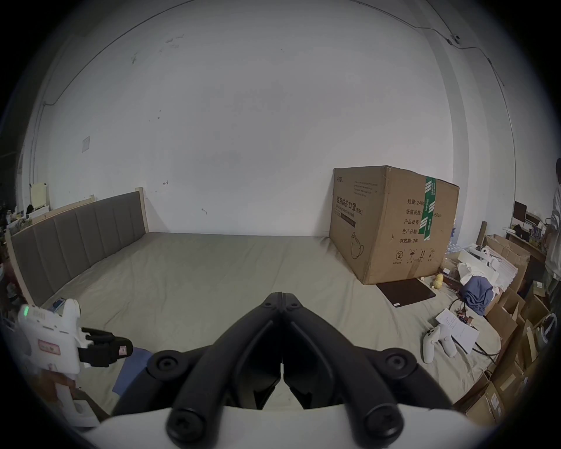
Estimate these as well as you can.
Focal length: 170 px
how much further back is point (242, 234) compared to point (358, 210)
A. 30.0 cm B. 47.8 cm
B
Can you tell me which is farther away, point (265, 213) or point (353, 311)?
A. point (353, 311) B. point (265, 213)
B
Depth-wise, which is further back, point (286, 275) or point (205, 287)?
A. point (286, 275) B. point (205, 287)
A
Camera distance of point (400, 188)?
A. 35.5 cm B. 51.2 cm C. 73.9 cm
B
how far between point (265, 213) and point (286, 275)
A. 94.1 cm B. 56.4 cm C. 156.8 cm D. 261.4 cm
B
